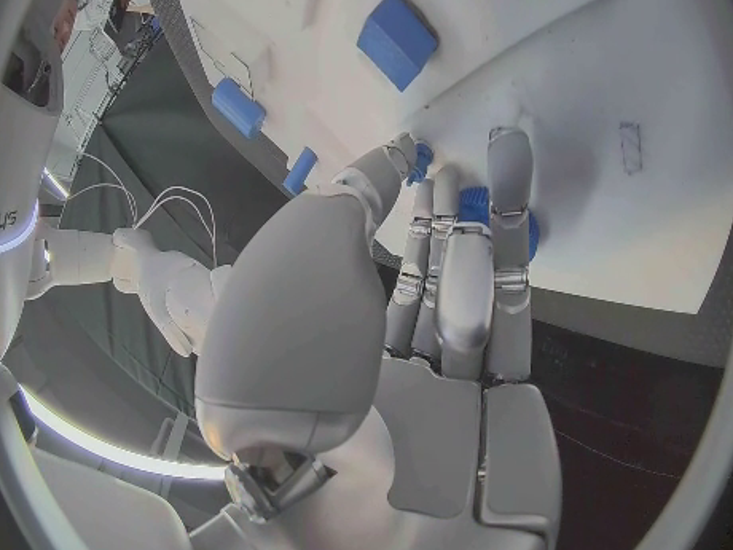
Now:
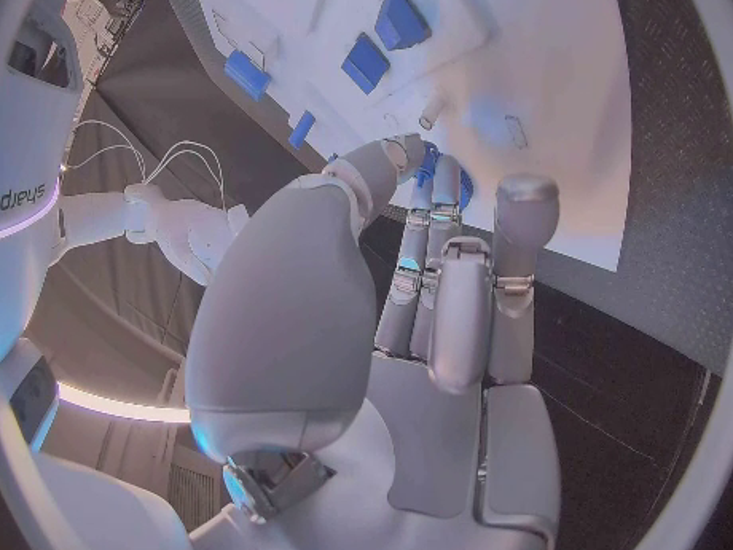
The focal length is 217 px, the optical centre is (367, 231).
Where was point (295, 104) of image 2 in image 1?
[293, 142]
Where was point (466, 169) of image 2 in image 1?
[533, 207]
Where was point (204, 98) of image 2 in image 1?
[207, 144]
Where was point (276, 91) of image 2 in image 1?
[272, 128]
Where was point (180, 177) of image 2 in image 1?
[180, 222]
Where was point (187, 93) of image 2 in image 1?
[190, 138]
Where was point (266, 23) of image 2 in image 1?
[253, 28]
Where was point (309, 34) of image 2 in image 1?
[307, 24]
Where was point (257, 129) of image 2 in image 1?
[260, 179]
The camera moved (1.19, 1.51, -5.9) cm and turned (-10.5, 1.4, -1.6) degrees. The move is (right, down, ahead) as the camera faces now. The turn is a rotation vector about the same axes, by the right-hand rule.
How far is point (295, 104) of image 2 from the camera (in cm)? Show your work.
Match in image 1: (293, 142)
Lens distortion: too large to triangulate
Estimated depth ≈ 26.5 cm
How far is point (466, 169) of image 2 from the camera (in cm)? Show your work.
Match in image 1: (533, 207)
Lens distortion: too large to triangulate
Estimated depth ≈ 15.3 cm
